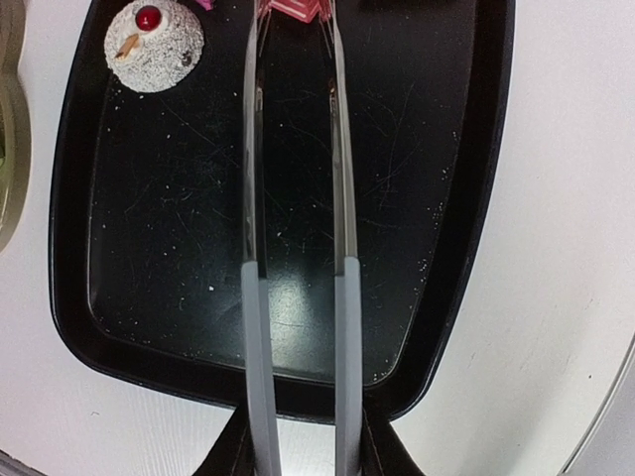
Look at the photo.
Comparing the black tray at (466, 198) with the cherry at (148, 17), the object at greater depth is the black tray.
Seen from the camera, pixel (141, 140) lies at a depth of 17.6cm.
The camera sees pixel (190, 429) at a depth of 21.5cm.
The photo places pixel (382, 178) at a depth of 18.4cm.
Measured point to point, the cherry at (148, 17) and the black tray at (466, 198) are 18.9cm apart.
